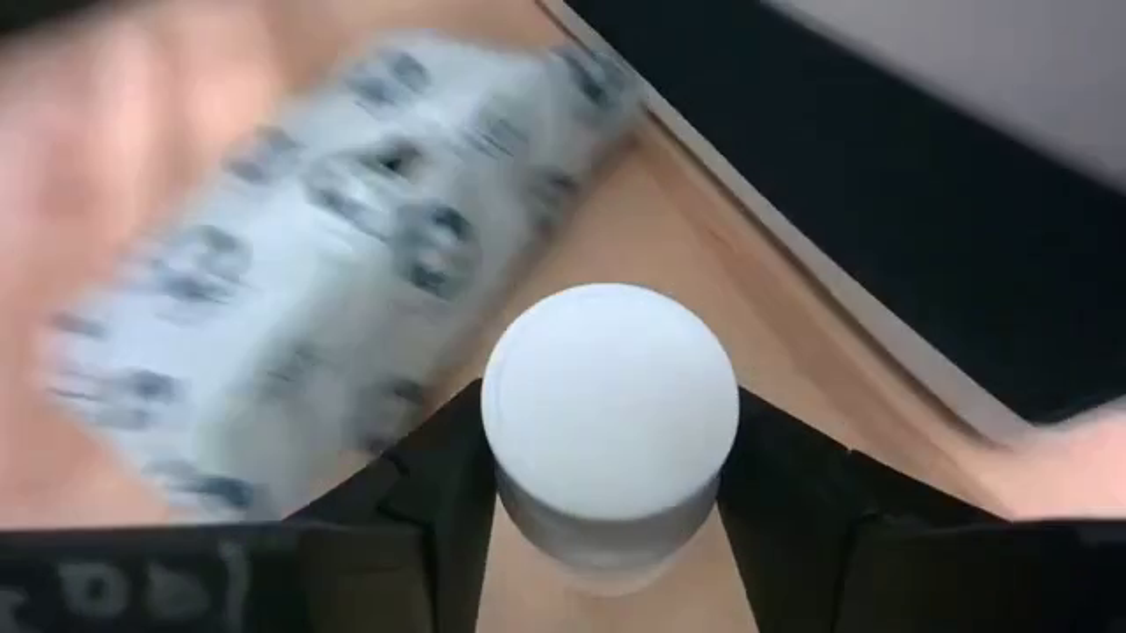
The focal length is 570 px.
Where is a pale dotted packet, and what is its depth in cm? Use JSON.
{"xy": [259, 349], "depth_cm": 14.0}
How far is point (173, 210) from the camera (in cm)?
25.4
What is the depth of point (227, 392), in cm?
13.4
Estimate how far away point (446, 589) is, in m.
0.067
